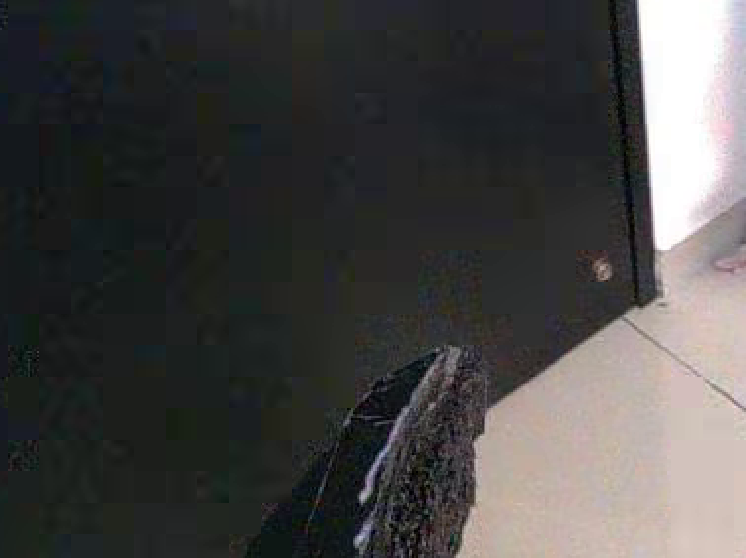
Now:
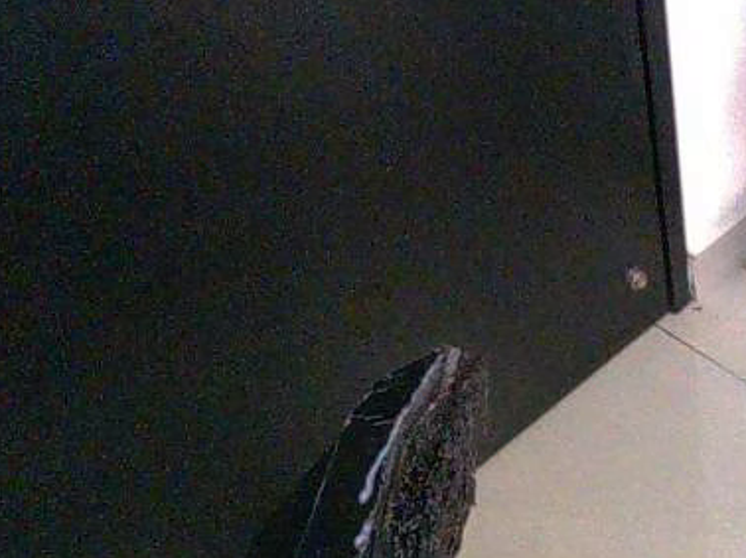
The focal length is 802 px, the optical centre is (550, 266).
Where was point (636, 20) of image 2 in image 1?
[610, 12]
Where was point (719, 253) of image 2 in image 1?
[688, 251]
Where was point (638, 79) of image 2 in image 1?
[610, 72]
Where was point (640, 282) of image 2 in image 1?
[605, 275]
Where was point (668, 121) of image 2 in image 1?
[640, 115]
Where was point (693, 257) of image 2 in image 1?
[661, 253]
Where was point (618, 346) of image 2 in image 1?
[583, 337]
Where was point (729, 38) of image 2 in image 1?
[706, 36]
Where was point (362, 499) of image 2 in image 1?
on the gripper
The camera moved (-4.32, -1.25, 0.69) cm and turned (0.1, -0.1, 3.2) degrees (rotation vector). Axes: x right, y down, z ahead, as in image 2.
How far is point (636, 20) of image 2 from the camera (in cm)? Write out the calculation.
Match in image 1: (610, 12)
Lens distortion: small
With the camera's turn undone = (610, 12) rotated by (-0.1, 0.1, -3.2) degrees = (597, 11)
Disparity in x = 597 − 636 = -39 px
Pixels from centre = 597 − 550 = 47 px
Depth = (focal length × move right − pixels from centre × move ahead) ÷ disparity = (802 × (-4.32) − 47 × 0.69) ÷ (-39) = (-3464.64 − 32.43) ÷ (-39) = -3497.07 ÷ (-39) = 89.7 cm
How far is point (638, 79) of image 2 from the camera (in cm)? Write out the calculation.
Match in image 1: (610, 72)
Lens distortion: small
With the camera's turn undone = (610, 72) rotated by (-0.1, 0.1, -3.2) degrees = (601, 70)
Disparity in x = 601 − 638 = -37 px
Pixels from centre = 601 − 550 = 51 px
Depth = (focal length × move right − pixels from centre × move ahead) ÷ disparity = (802 × (-4.32) − 51 × 0.69) ÷ (-37) = (-3464.64 − 35.19) ÷ (-37) = -3499.83 ÷ (-37) = 94.6 cm
